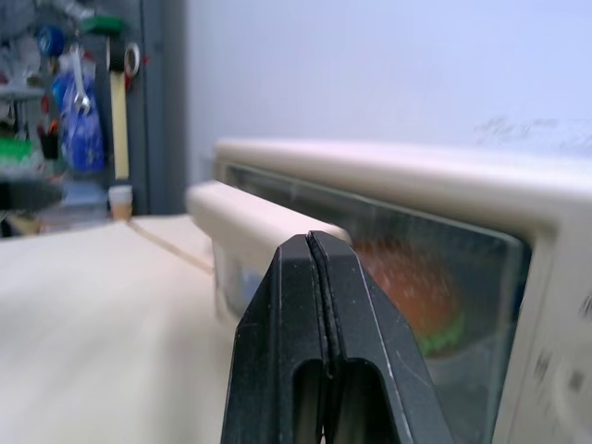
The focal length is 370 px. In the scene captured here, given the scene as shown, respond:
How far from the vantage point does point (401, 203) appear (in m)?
0.158

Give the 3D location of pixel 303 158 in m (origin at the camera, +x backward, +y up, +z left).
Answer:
(-0.199, 0.034, -0.007)

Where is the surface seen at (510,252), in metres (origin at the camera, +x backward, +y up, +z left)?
(-0.131, -0.011, -0.079)

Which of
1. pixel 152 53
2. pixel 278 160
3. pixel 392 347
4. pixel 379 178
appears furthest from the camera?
pixel 152 53

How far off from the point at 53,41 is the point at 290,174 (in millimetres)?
1312

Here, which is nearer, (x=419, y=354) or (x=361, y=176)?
(x=419, y=354)

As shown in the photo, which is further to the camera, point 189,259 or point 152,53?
point 152,53

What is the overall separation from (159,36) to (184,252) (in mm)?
710

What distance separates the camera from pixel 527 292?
0.123 metres

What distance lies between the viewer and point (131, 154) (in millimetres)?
1043

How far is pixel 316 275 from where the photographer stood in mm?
72

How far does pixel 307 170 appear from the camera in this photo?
19.7 centimetres

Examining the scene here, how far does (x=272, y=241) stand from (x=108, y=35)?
112.7 centimetres

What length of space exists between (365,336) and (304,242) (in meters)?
0.034

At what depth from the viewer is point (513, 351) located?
13.1cm

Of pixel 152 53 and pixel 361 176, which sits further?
pixel 152 53

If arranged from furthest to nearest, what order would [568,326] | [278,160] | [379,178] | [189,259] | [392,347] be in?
[189,259], [278,160], [379,178], [568,326], [392,347]

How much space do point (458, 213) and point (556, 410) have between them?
73 millimetres

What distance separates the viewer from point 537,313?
4.77 inches

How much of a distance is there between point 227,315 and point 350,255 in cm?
25.2

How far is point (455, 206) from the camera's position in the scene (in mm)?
138

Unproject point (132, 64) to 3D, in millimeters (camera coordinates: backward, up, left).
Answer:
(-971, 419, 422)

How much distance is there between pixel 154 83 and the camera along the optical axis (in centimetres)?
99.4
